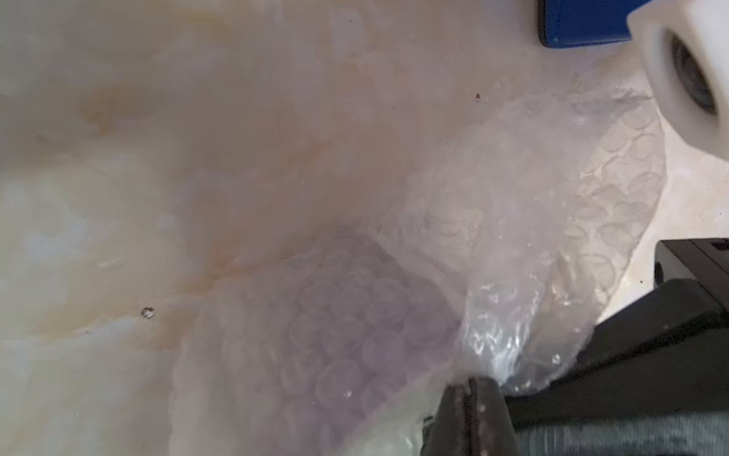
A string stretched from point (337, 164) to point (143, 103) would measure 0.06 metres.
distance from point (222, 289) to point (42, 282) is roughly 0.05 metres
Point (337, 164) lies at roughly 0.16 metres from the camera.
Between point (116, 370) and point (143, 103), the one closer to the camera is point (143, 103).
For point (222, 289) versus point (200, 80), closer to the camera is point (200, 80).
The distance between the lens and point (36, 280) is 0.15 metres.
